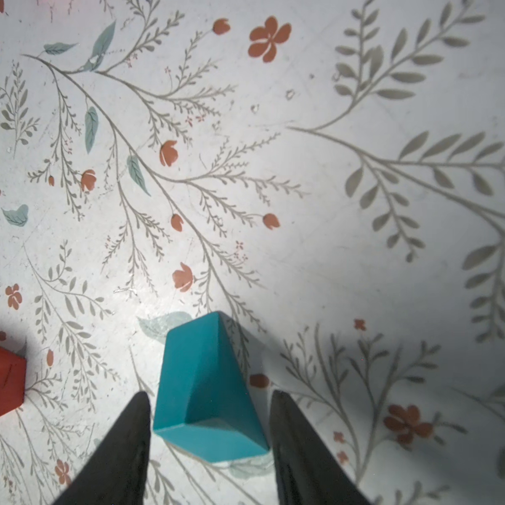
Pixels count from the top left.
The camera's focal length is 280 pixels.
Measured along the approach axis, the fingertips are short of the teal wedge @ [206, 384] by 9 mm.
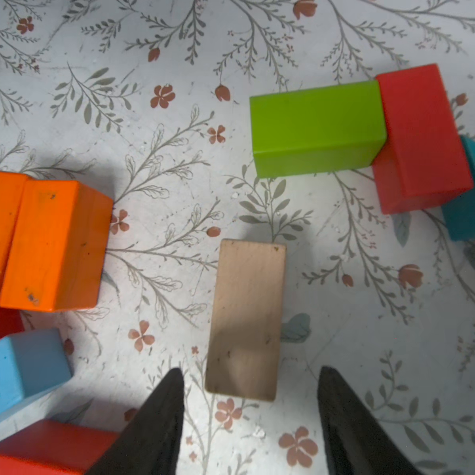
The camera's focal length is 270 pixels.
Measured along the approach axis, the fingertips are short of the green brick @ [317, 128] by 67 mm.
